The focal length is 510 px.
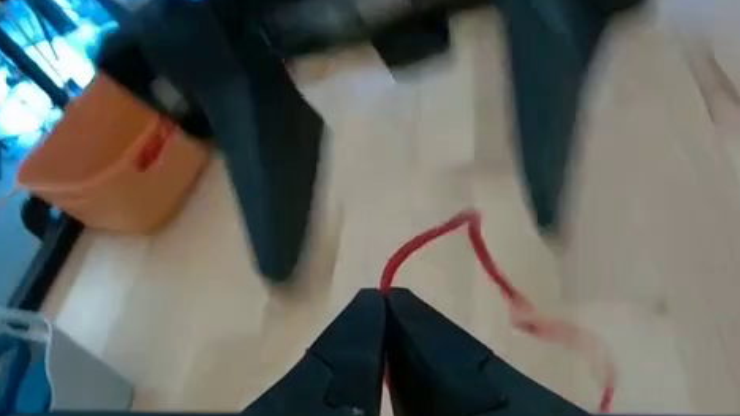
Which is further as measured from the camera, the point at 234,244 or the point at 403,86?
the point at 403,86

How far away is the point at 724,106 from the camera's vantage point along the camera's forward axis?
0.313 metres

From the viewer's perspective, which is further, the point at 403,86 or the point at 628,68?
the point at 403,86

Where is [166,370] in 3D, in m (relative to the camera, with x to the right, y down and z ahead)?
(-0.138, 0.111, 0.336)

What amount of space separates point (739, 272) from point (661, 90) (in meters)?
0.136

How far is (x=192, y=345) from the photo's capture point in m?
0.342

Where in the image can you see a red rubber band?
(479,250)

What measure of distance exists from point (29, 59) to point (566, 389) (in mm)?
3093

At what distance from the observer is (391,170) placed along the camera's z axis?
379mm

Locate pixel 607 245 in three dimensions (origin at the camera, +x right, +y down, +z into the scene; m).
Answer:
(0.128, 0.021, 0.284)

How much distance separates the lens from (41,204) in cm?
48.9

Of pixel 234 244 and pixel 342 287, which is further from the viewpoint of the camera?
pixel 234 244

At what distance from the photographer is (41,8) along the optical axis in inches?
125.48

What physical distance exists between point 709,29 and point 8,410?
0.509 m

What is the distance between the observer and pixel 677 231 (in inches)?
10.82

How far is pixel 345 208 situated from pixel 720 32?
0.274m

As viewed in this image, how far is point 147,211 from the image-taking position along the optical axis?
0.418 metres

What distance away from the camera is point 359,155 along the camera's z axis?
40.3 cm
